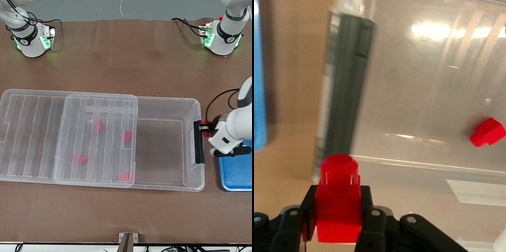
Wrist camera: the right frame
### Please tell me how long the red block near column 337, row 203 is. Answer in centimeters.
5.7 cm

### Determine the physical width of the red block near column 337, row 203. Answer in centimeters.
2.9 cm

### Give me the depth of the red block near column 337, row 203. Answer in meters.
0.127 m

